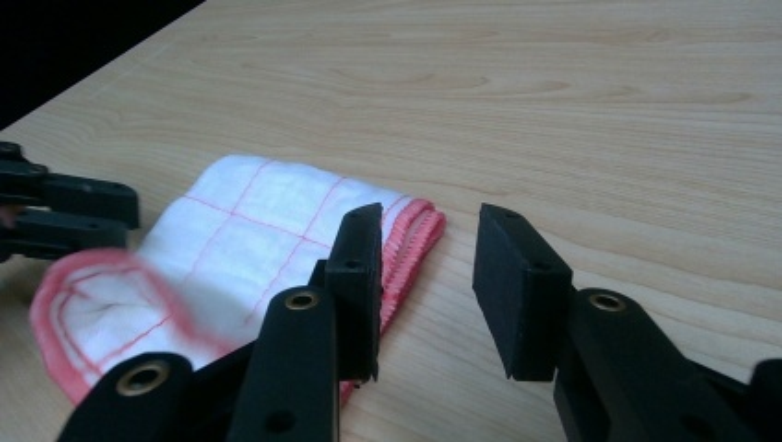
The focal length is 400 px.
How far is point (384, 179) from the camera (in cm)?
22.5
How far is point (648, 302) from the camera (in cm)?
14.3
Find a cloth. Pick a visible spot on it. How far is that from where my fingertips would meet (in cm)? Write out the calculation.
Where the fingertips would meet: pixel (421, 251), depth ~ 11.2 cm
Cloth: pixel (174, 299), depth ~ 17.4 cm
Forward = object depth - fingertip depth = 17.4 - 11.2 = 6.2 cm
Right of the fingertips ~ -10.3 cm
Down from the fingertips ~ 2.5 cm
Straight-line distance = sqrt(forward**2 + right**2 + down**2) = sqrt(6.2**2 + (-10.3)**2 + 2.5**2) = 12.3 cm
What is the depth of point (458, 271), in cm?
17.2
